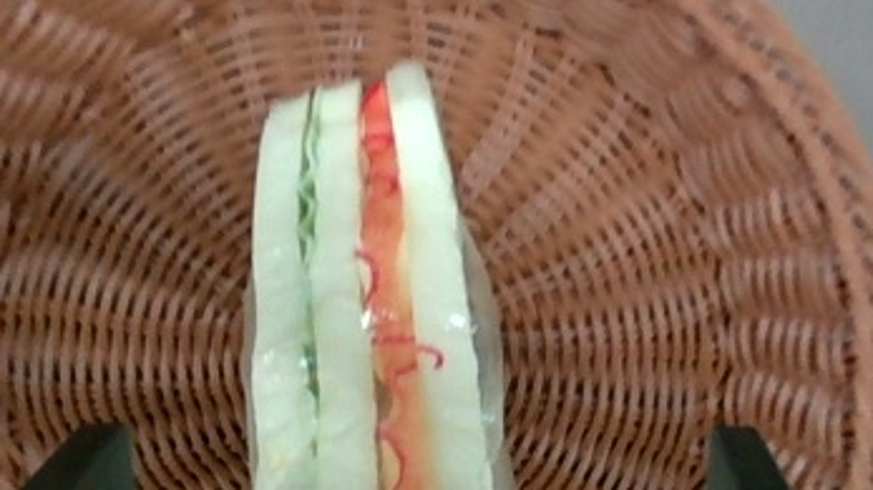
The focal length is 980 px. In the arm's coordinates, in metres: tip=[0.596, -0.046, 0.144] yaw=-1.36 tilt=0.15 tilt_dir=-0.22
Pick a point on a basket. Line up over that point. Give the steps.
Basket: pixel (695, 144)
Spot straight below the gripper: (429, 372)
Offset right in the picture ≈ 0.078 m
Offset up in the picture ≈ 0.044 m
Picture right, in the arm's axes = (cos(yaw), sin(yaw)) = (cos(-1.36), sin(-1.36)) = (0.209, -0.978)
Picture up, in the arm's axes = (-sin(yaw), cos(yaw)) = (0.978, 0.209)
Move = offset right × picture right + offset up × picture up = 0.078 × (0.209, -0.978) + 0.044 × (0.978, 0.209) = (0.059, -0.067) m
Goal = tip + move = (0.596, -0.046) + (0.059, -0.067) = (0.655, -0.113) m
Length of the move = √(0.059² + (-0.067)²) = 0.089 m
Already lined up (within 0.02 m)? 0.089 ≥ 0.02, so no
